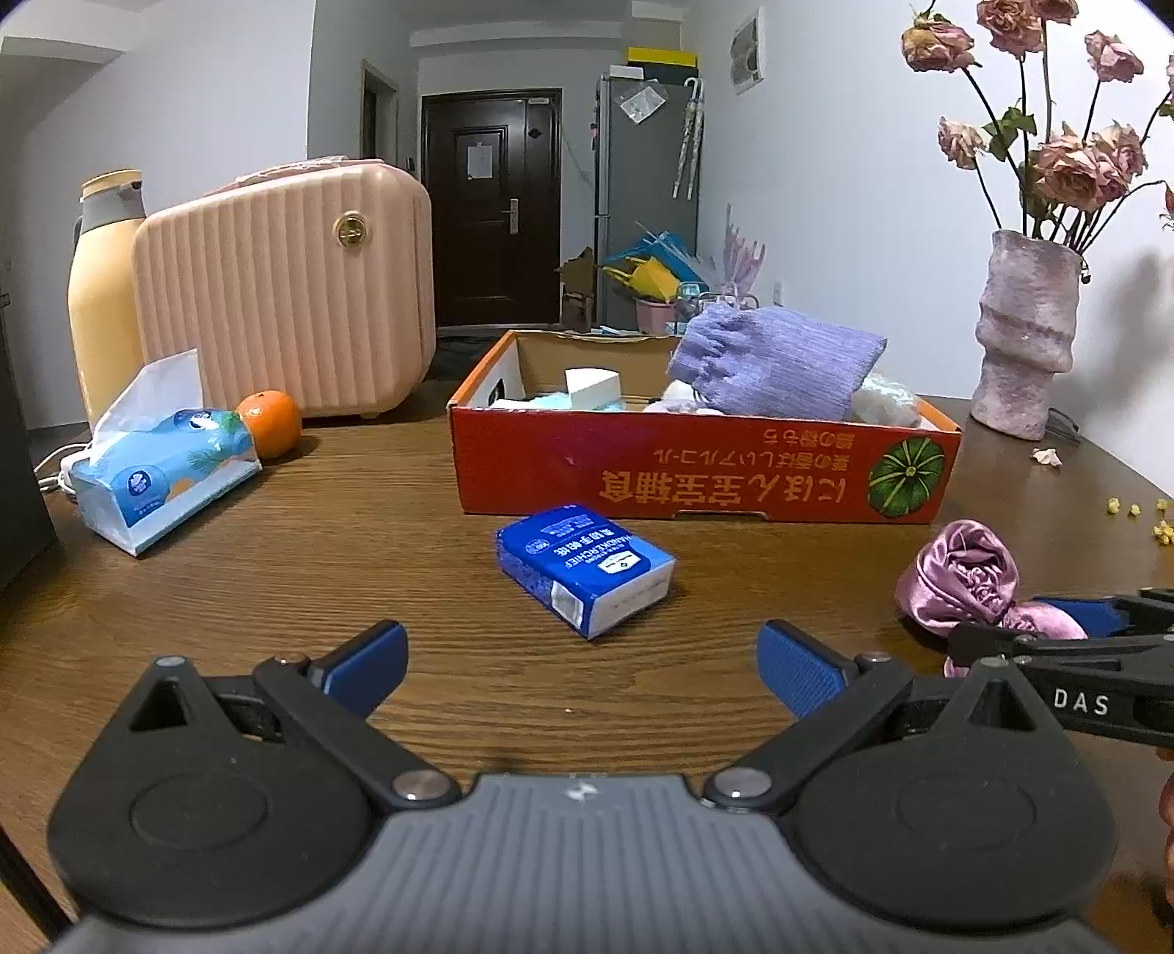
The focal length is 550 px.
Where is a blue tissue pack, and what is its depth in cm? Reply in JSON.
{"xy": [580, 564], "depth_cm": 24.6}
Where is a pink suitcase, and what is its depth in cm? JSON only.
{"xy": [295, 276], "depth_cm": 40.0}
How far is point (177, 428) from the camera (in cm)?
32.4
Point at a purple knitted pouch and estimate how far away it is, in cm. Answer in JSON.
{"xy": [768, 362], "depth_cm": 32.8}
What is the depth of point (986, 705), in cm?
7.6
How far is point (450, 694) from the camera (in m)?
0.208
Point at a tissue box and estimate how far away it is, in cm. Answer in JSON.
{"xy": [152, 478], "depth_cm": 27.7}
